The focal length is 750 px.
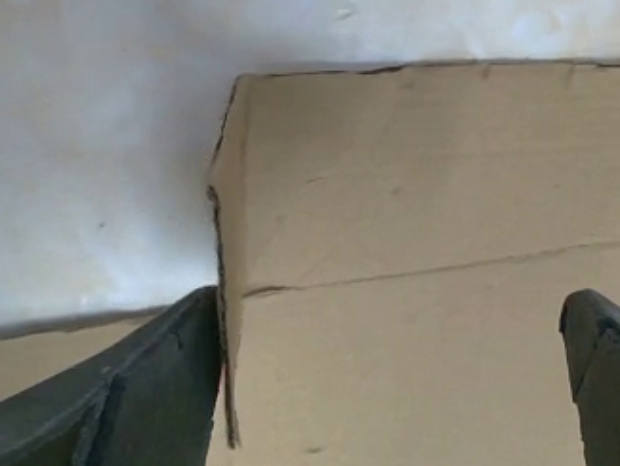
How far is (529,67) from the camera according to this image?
0.198 m

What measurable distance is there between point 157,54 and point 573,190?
0.127 meters

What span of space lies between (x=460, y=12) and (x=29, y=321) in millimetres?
129

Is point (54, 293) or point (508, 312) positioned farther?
point (508, 312)

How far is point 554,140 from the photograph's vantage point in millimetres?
210

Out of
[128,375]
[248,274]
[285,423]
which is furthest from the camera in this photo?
[285,423]

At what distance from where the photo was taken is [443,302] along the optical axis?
22.1 cm

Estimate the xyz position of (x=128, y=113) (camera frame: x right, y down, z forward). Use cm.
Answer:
(-4.0, -2.7, 17.2)

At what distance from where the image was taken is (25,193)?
0.565ft

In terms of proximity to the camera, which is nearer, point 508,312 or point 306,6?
point 306,6

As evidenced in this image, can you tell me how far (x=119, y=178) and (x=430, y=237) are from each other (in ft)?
0.281

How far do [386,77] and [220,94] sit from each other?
4.2 centimetres

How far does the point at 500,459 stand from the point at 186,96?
0.549ft

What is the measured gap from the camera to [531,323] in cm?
23.6

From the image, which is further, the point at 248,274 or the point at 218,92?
the point at 248,274

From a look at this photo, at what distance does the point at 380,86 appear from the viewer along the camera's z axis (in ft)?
0.614

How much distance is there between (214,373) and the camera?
14.7 cm

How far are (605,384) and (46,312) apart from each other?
129 mm

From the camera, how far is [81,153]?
0.172 meters

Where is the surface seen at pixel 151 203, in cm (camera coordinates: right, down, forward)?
(-3.7, -0.7, 18.2)

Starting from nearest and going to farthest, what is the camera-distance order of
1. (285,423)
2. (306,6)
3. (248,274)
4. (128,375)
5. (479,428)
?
(128,375) < (306,6) < (248,274) < (285,423) < (479,428)

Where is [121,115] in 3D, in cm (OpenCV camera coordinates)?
(-4.2, -2.6, 17.1)

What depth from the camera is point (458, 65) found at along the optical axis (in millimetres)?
192
